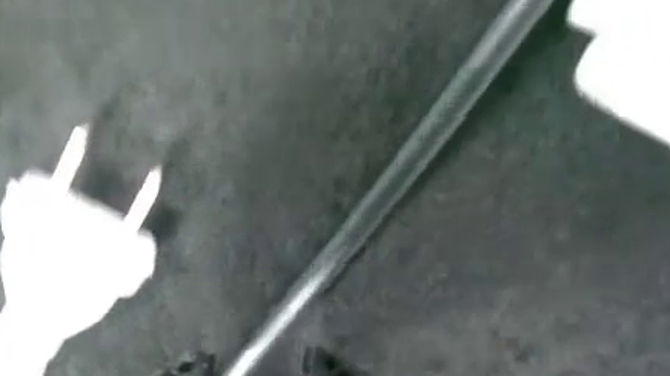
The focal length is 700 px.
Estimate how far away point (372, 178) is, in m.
0.121
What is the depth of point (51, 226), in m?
0.127
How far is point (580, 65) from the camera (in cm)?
10.9
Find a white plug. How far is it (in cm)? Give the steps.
Pixel: (76, 257)
Endpoints: (0, 253), (152, 271)
Apparent size = sqrt((152 - 0)**2 + (271 - 253)**2) = 153 px
Real size ~ 2.9 cm
Depth = focal length * real size / apparent size = 700 * 2.9 / 153 = 13.3 cm
